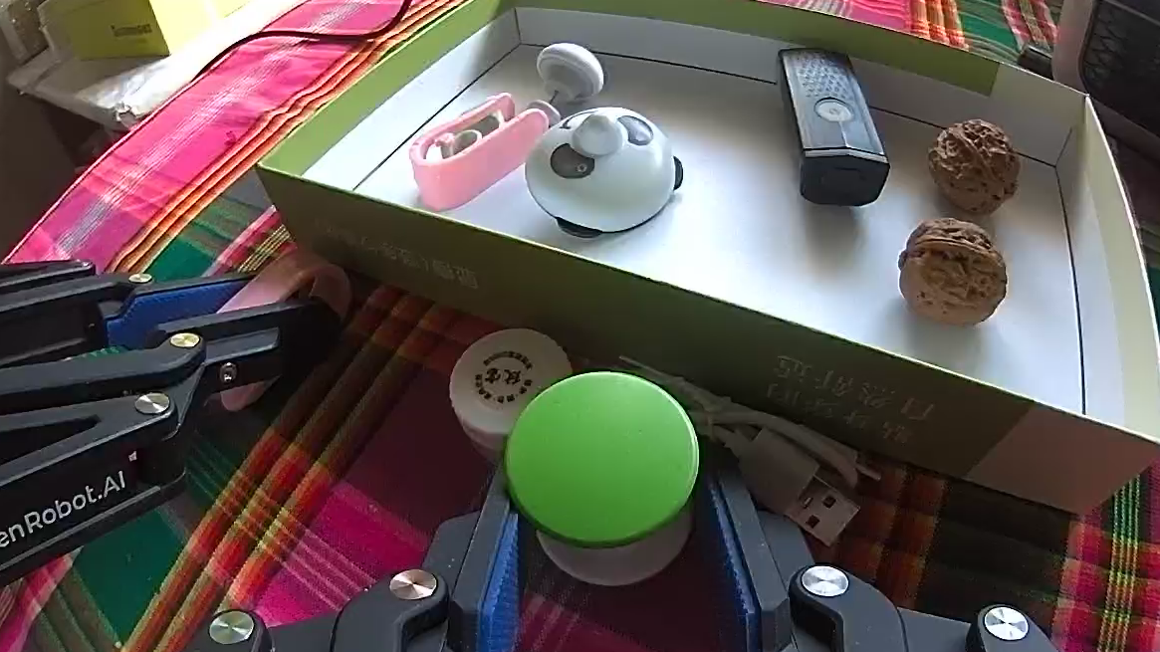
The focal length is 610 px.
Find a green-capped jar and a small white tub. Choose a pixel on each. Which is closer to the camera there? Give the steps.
Green-capped jar: at (605, 473), depth ≈ 9.9 cm
Small white tub: at (508, 385), depth ≈ 12.5 cm
Depths: 9.9 < 12.5
Closer to the camera: green-capped jar
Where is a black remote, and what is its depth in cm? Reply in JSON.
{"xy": [831, 124], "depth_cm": 16.7}
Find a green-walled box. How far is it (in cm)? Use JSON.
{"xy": [715, 333], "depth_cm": 11.8}
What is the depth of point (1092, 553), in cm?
10.3
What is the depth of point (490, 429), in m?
0.119
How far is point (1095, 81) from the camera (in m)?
0.189
